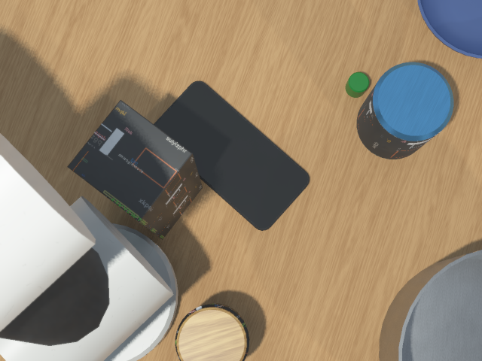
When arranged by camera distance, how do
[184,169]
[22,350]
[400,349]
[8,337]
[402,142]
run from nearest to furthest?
[8,337]
[22,350]
[184,169]
[400,349]
[402,142]

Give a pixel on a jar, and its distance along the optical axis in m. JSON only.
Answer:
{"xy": [212, 335], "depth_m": 0.704}

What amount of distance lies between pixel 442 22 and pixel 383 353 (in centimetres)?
34.9

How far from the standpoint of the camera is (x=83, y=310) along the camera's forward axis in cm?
55.5

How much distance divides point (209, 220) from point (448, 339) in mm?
267

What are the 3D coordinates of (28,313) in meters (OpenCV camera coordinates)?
(-0.121, 0.076, 0.471)

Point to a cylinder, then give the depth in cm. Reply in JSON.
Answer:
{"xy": [357, 84], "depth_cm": 83.6}

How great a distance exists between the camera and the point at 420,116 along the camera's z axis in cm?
74.6

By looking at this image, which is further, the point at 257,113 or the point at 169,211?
the point at 257,113

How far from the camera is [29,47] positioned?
0.865m

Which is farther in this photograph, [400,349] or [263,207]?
[263,207]

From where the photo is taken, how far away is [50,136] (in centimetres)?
85.2

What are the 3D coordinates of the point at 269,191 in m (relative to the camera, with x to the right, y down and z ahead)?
(0.029, 0.011, 0.838)

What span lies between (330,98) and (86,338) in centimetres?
38.5

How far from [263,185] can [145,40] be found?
0.649 feet

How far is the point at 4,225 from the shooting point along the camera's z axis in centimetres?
38.1

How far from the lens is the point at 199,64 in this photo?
864 mm

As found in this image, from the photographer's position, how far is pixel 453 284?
830 mm

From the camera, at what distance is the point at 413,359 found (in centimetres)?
82.0
